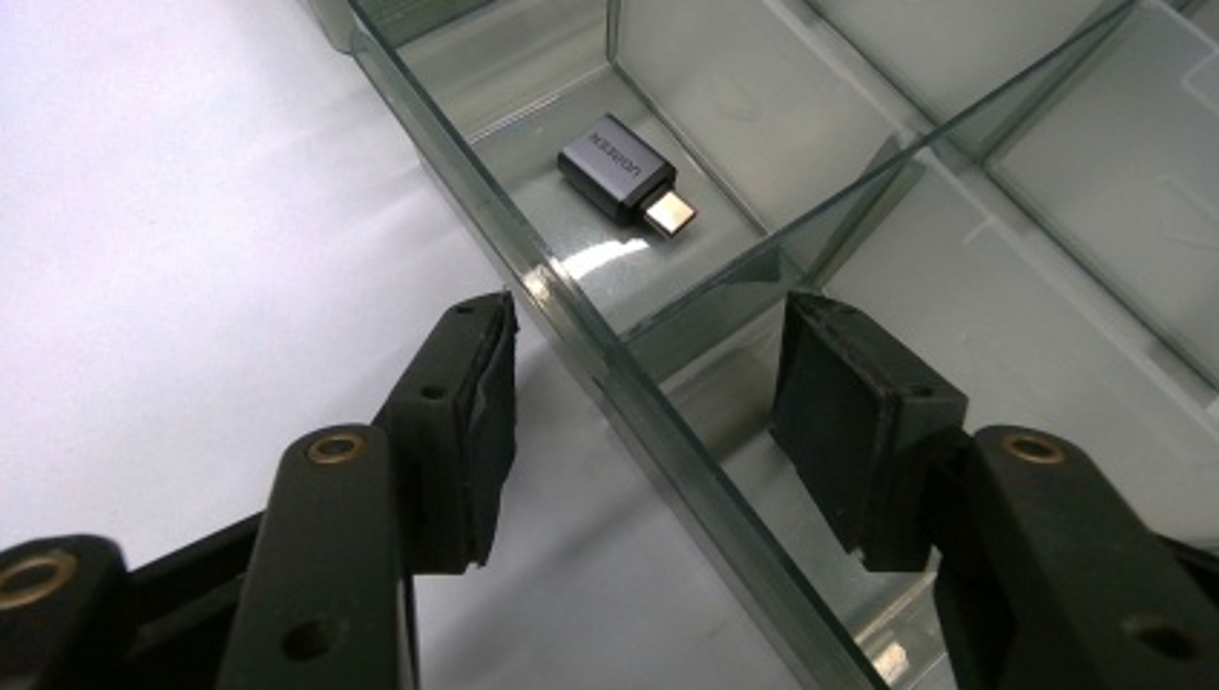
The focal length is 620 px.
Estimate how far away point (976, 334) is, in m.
0.089
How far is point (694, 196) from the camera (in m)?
0.124
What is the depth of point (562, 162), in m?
0.120
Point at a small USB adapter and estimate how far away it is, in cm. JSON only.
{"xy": [616, 168], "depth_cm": 11.6}
